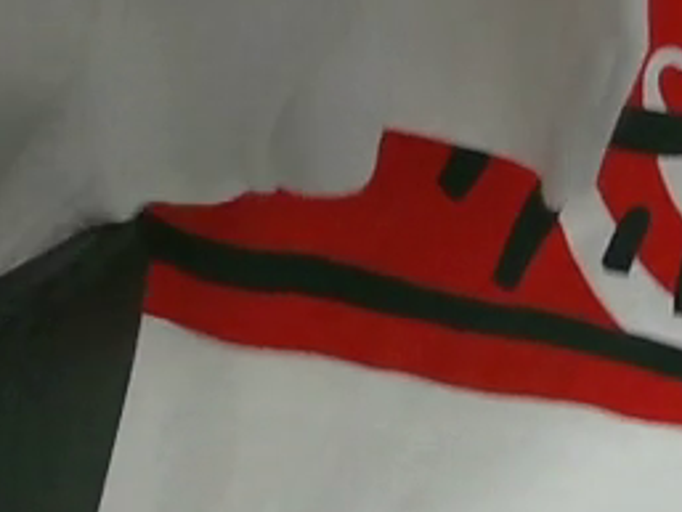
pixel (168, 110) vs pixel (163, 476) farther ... pixel (163, 476)
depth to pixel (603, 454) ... 8.1 inches
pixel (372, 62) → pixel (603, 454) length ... 3.9 inches
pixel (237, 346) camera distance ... 6.7 inches
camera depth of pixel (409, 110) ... 6.2 inches
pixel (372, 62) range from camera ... 5.9 inches
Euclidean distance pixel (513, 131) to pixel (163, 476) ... 3.2 inches
